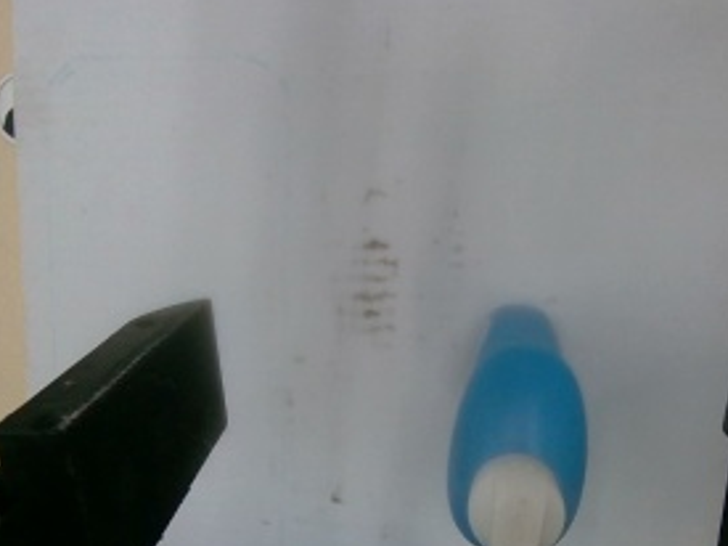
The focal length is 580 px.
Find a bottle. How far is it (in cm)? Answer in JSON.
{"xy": [517, 430], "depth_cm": 20.8}
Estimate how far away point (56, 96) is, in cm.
39.7
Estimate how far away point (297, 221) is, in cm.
38.4
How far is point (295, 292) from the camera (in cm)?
39.1
